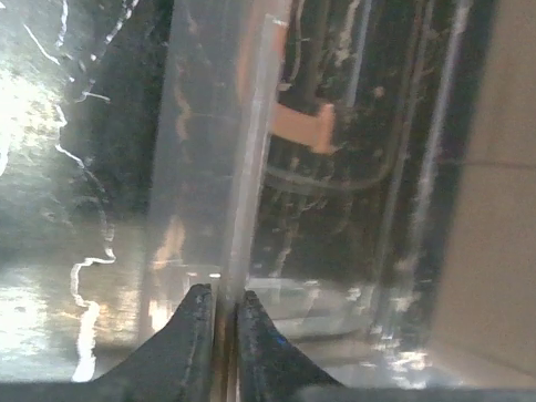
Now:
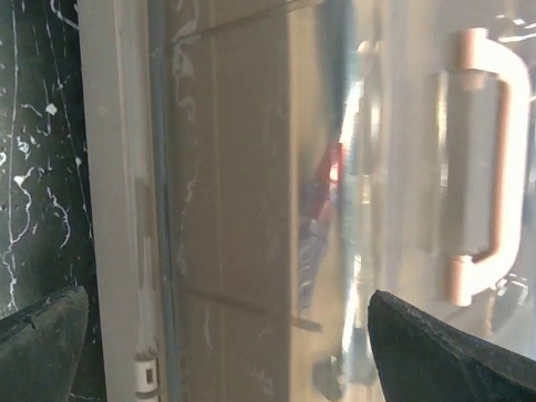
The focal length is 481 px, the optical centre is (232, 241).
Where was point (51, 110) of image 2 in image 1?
[378, 91]
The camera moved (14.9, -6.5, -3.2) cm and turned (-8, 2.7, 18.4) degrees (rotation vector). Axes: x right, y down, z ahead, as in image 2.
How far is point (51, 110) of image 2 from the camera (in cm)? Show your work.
Same point in image 1: (378, 91)
Lens distortion: small
With the camera's turn undone = (378, 91) rotated by (8, -2.7, -18.4) degrees = (294, -21)
Shift in x = 294 − 51 = 243 px
Pixels from centre = 294 − 232 = 62 px
Depth = (focal length × move right − pixels from centre × move ahead) / shift = (481 × 14.9 − 62 × (-3.2)) / 243 = (7166.9 − (-198.4)) / 243 = 7365.3 / 243 = 30.3 cm
